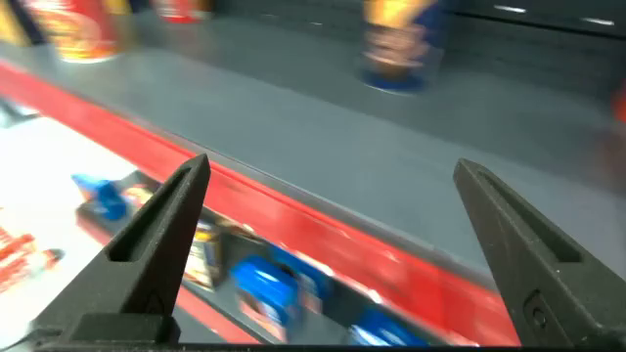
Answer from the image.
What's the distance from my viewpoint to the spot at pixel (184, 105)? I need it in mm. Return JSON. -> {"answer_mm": 338}
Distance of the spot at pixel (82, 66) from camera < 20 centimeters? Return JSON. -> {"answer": false}
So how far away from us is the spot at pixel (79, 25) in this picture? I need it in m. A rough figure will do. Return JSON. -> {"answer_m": 0.38}
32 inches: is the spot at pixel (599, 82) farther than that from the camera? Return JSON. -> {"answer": false}
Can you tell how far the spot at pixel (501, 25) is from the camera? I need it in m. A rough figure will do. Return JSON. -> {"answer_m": 0.38}
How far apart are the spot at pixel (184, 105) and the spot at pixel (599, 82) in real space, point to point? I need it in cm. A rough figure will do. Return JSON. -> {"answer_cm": 46}
